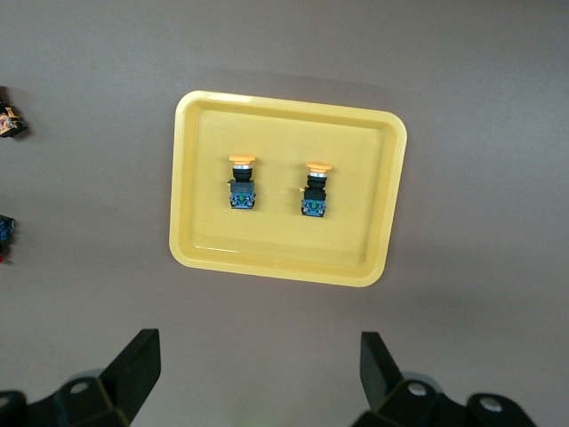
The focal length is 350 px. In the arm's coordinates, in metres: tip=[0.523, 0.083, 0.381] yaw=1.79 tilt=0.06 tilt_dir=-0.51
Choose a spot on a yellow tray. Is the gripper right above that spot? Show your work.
Yellow tray: pixel (339, 248)
Spot straight below the gripper: (287, 212)
Offset right in the image ≈ 0.082 m
Offset up in the image ≈ -0.059 m
Image right, in the arm's axes = (cos(yaw), sin(yaw)) = (cos(1.79), sin(1.79)) = (-0.217, 0.976)
Image up, in the arm's axes = (-sin(yaw), cos(yaw)) = (-0.976, -0.217)
Move = offset right × image right + offset up × image up = 0.082 × (-0.217, 0.976) + (-0.059) × (-0.976, -0.217) = (0.040, 0.093) m
Goal = tip + move = (0.523, 0.083) + (0.040, 0.093) = (0.563, 0.176) m
Distance to move = √(0.040² + 0.093²) = 0.101 m
Lined up (within 0.02 m)? 0.101 ≥ 0.02, so no
